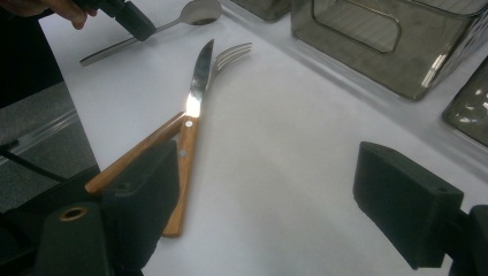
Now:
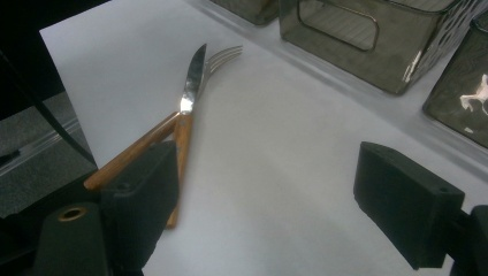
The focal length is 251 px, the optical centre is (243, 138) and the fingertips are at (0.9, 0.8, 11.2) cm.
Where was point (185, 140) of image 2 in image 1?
[191, 142]
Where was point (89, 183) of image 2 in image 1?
[90, 186]
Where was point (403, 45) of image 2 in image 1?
[426, 48]
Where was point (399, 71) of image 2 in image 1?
[419, 76]
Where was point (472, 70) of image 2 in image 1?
out of view
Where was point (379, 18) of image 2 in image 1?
[402, 19]
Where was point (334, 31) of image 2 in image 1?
[348, 30]
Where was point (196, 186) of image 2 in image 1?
[202, 191]
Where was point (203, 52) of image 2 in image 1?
[210, 48]
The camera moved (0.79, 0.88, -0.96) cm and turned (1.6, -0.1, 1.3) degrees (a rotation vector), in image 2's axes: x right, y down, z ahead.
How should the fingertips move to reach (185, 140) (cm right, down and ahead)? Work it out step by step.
Match in image 1: (191, 142)
Lens distortion: small, but the parallax is too slight for a reliable depth
Estimated depth ≈ 21.1 cm
Right of the camera = (x − centre x) × depth ÷ focal length = (185 − 243) × 21.1 ÷ 251 = -4.9 cm
Down from the camera = (y − centre y) × depth ÷ focal length = (140 − 138) × 21.1 ÷ 251 = 0.2 cm
From the fingertips = (right, down, depth) − fingertips = (-4.9, 0.2, 21.1) − (0.9, 0.8, 11.2) = (-5.8, -0.6, 9.9) cm
Is that point where the fingertips would close? no
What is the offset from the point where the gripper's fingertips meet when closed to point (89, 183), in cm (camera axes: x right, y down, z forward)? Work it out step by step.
Match in image 1: (90, 186)
Lens distortion: small
Corrected for the turn = (90, 186) rotated by (-1.6, 0.1, -1.3) degrees = (91, 197)
Shift in y = 197 − 183 = 14 px
Pixels from centre = 197 − 138 = 59 px
Depth = (focal length × move down − pixels from centre × move ahead) ÷ shift = (251 × 0.88 − 59 × (-0.96)) ÷ 14 = (220.88 − (-56.64)) ÷ 14 = 277.52 ÷ 14 = 19.8 cm
Right of the camera = (x − centre x) × depth ÷ focal length = (89 − 243) × 19.8 ÷ 251 = -12.1 cm
Down from the camera = (y − centre y) × depth ÷ focal length = (183 − 138) × 19.8 ÷ 251 = 3.5 cm
From the fingertips = (right, down, depth) − fingertips = (-12.1, 3.5, 19.8) − (0.9, 0.8, 11.2) = (-13.0, 2.7, 8.6) cm
Is that point where the fingertips would close? no
